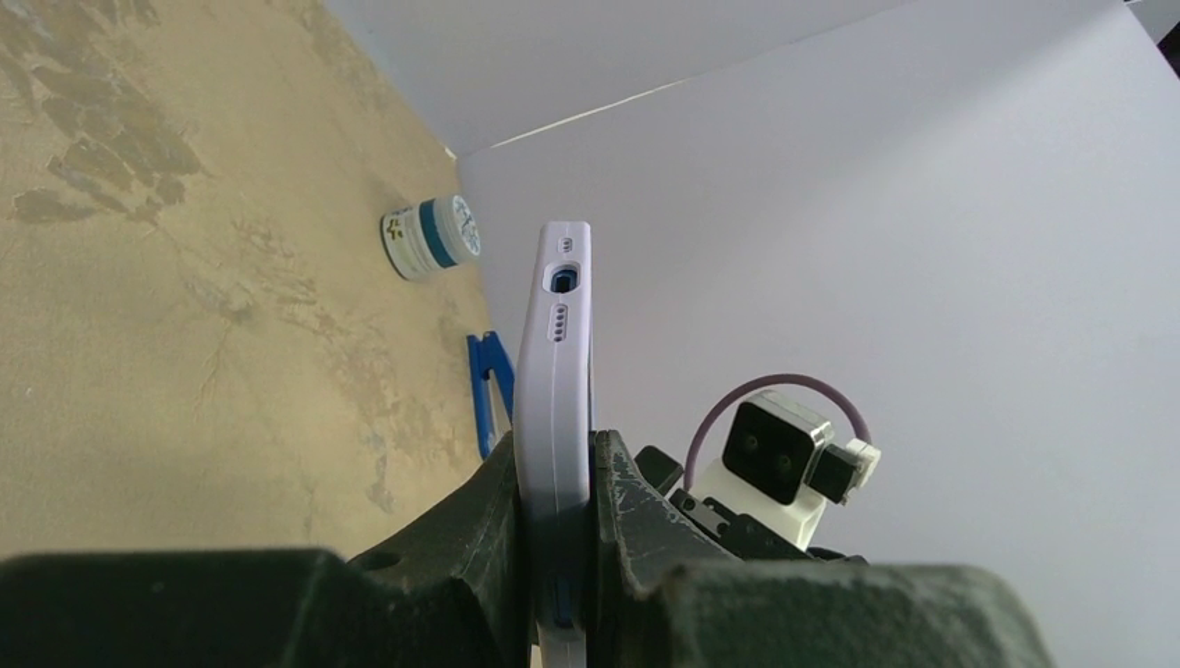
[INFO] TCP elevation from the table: 7.3 inches
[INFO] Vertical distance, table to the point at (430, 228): 1.8 inches
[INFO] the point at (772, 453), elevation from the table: 9.8 inches
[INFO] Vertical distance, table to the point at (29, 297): 0.0 inches
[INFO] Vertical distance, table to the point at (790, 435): 10.1 inches
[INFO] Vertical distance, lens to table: 8.4 inches
